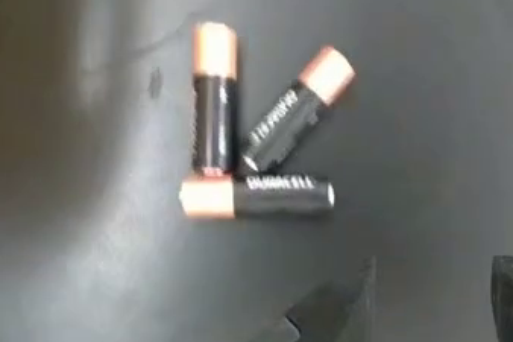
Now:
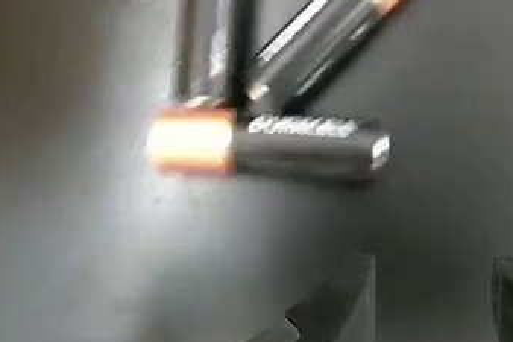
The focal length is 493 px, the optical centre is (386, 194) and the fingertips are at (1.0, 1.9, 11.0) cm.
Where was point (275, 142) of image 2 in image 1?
[263, 193]
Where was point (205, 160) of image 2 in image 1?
[217, 207]
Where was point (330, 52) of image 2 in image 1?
[294, 133]
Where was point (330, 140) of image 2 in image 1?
[298, 189]
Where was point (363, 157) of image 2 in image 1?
[321, 198]
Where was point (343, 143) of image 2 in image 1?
[307, 191]
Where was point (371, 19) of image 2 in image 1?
[319, 111]
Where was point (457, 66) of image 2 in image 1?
[377, 138]
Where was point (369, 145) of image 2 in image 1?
[323, 193]
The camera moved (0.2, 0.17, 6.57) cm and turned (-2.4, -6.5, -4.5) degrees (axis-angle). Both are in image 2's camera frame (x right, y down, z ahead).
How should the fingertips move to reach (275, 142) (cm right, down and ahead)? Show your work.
Same point in image 1: (263, 193)
Lens distortion: small
With the camera's turn undone = (263, 193) rotated by (2.4, 6.5, 4.5) degrees = (322, 165)
Parallax in x = 322 - 275 = 47 px
Pixels from centre = 322 - 386 = -64 px
Depth = (focal length * move right - pixels from centre * move ahead) / parallax = (493 * 0.2 - (-64) * 6.57) / 47 = (98.6 - (-420.48)) / 47 = 519.08 / 47 = 11.0 cm
Right of the camera = (x - centre x) * depth / focal length = (275 - 386) * 11.0 / 493 = -2.5 cm
Down from the camera = (y - centre y) * depth / focal length = (142 - 194) * 11.0 / 493 = -1.2 cm
From the fingertips = (right, down, depth) - fingertips = (-2.5, -1.2, 11.0) - (1.0, 1.9, 11.0) = (-3.5, -3.1, 0.0) cm
Between the fingers? no
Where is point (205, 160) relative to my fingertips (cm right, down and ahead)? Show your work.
Same point in image 1: (217, 207)
Lens distortion: small
With the camera's turn undone = (217, 207) rotated by (2.4, 6.5, 4.5) degrees = (278, 176)
Parallax in x = 278 - 205 = 73 px
Pixels from centre = 278 - 386 = -108 px
Depth = (focal length * move right - pixels from centre * move ahead) / parallax = (493 * 0.2 - (-108) * 6.57) / 73 = (98.6 - (-709.56)) / 73 = 808.16 / 73 = 11.1 cm
Right of the camera = (x - centre x) * depth / focal length = (205 - 386) * 11.1 / 493 = -4.1 cm
Down from the camera = (y - centre y) * depth / focal length = (160 - 194) * 11.1 / 493 = -0.8 cm
From the fingertips = (right, down, depth) - fingertips = (-4.1, -0.8, 11.1) - (1.0, 1.9, 11.0) = (-5.1, -2.7, 0.1) cm
Between the fingers? no
